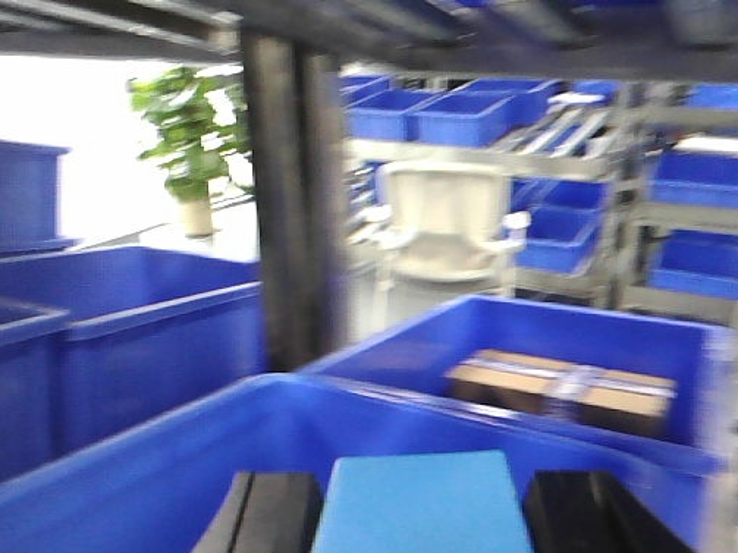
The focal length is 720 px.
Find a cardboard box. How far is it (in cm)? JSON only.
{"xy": [627, 402], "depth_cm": 82.0}
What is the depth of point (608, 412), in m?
0.798
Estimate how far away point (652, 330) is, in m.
0.908
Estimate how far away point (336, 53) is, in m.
0.803
